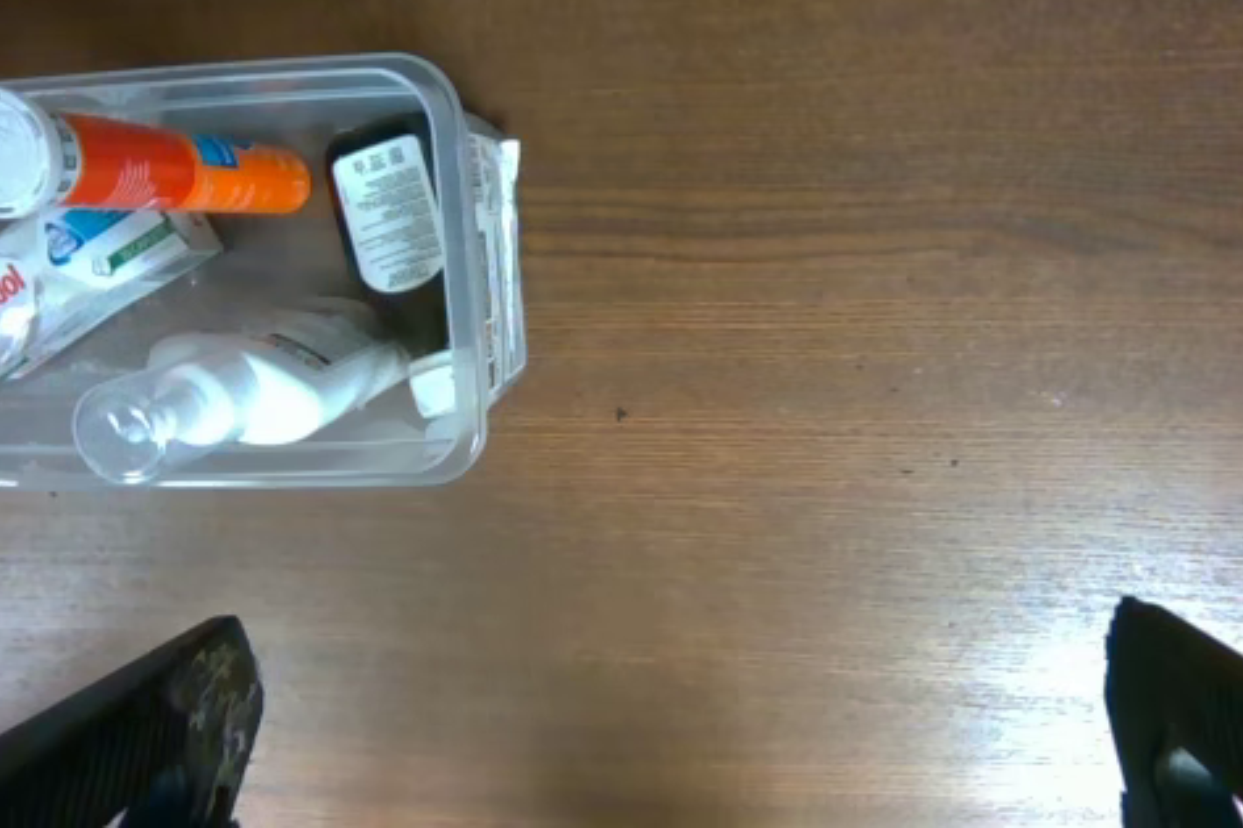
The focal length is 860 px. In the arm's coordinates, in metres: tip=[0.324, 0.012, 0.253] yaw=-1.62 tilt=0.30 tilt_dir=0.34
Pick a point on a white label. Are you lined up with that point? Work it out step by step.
White label: pixel (382, 174)
Where the gripper would land: (724, 340)
Error right in the image ≈ -0.126 m
Error up in the image ≈ 0.065 m
Image right, in the arm's axes = (cos(yaw), sin(yaw)) = (cos(-1.62), sin(-1.62)) = (-0.049, -0.999)
Image up, in the arm's axes = (-sin(yaw), cos(yaw)) = (0.999, -0.049)
Move = error right × image right + error up × image up = -0.126 × (-0.049, -0.999) + 0.065 × (0.999, -0.049) = (0.071, 0.123) m
Goal = tip + move = (0.324, 0.012) + (0.071, 0.123) = (0.395, 0.135) m
Length of the move = √(0.071² + 0.123²) = 0.142 m
Lined up (within 0.02 m)? 0.142 ≥ 0.02, so no
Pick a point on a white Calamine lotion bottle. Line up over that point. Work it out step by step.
White Calamine lotion bottle: pixel (253, 390)
Where the gripper would land: (724, 340)
Error right in the image ≈ -0.145 m
Error up in the image ≈ -0.005 m
Image right, in the arm's axes = (cos(yaw), sin(yaw)) = (cos(-1.62), sin(-1.62)) = (-0.049, -0.999)
Image up, in the arm's axes = (-sin(yaw), cos(yaw)) = (0.999, -0.049)
Move = error right × image right + error up × image up = -0.145 × (-0.049, -0.999) + (-0.005) × (0.999, -0.049) = (0.002, 0.145) m
Goal = tip + move = (0.324, 0.012) + (0.002, 0.145) = (0.326, 0.157) m
Length of the move = √(0.002² + 0.145²) = 0.145 m
Lined up before moving (within 0.02 m)? 0.145 ≥ 0.02, so no
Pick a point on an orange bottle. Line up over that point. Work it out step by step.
Orange bottle: pixel (27, 159)
Where the gripper would land: (724, 340)
Error right in the image ≈ -0.182 m
Error up in the image ≈ 0.064 m
Image right, in the arm's axes = (cos(yaw), sin(yaw)) = (cos(-1.62), sin(-1.62)) = (-0.049, -0.999)
Image up, in the arm's axes = (-sin(yaw), cos(yaw)) = (0.999, -0.049)
Move = error right × image right + error up × image up = -0.182 × (-0.049, -0.999) + 0.064 × (0.999, -0.049) = (0.073, 0.179) m
Goal = tip + move = (0.324, 0.012) + (0.073, 0.179) = (0.397, 0.191) m
Length of the move = √(0.073² + 0.179²) = 0.193 m
Lined up before moving (within 0.02 m)? 0.193 ≥ 0.02, so no
